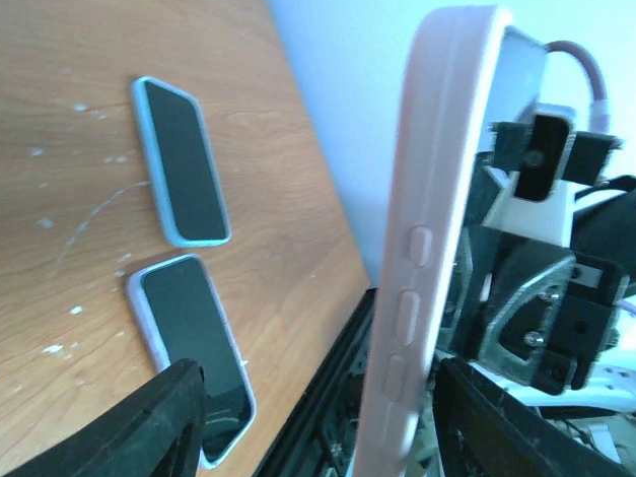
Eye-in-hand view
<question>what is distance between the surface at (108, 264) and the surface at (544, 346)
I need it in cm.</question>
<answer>26.3 cm</answer>
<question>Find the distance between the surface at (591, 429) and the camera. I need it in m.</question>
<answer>0.660 m</answer>
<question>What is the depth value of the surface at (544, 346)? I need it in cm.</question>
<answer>18.9 cm</answer>
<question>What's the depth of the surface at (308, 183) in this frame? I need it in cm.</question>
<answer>63.3 cm</answer>
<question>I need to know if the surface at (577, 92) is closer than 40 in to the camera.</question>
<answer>yes</answer>
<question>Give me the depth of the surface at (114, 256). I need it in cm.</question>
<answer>27.1 cm</answer>
